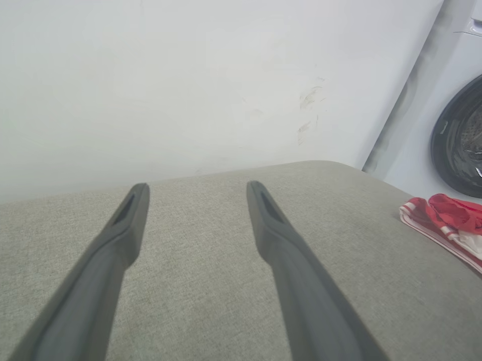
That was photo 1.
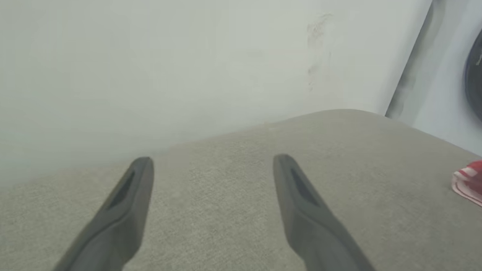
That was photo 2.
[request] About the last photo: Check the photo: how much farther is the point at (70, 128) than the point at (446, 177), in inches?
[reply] 2.8 inches.
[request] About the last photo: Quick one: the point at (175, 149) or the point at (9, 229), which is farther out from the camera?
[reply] The point at (175, 149).
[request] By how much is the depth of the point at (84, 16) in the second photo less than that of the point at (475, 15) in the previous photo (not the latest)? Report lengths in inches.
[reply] 14.0 inches.
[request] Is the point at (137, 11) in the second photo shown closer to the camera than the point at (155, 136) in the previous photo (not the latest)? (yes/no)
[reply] Yes.
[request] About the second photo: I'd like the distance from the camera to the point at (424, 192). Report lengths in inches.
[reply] 12.9 inches.
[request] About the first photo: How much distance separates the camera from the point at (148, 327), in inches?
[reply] 6.8 inches.
